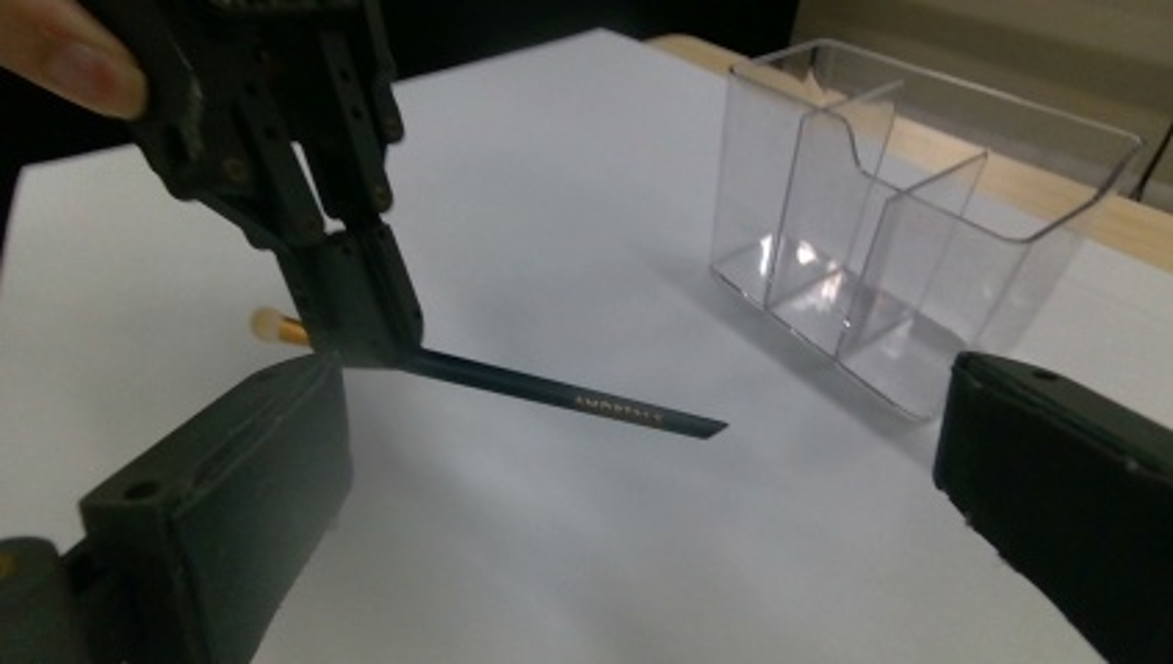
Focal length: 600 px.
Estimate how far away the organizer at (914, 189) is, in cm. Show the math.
Real size: about 13.7 cm
Edges: (729, 94), (1049, 293)
Size in the image = sqrt((1049 - 729)^2 + (293 - 94)^2) = 377 px
Depth = focal length * real size / size in the image = 600 * 13.7 / 377 = 21.8 cm
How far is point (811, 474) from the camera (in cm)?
21.7
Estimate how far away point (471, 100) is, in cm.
48.4
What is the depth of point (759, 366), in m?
0.256
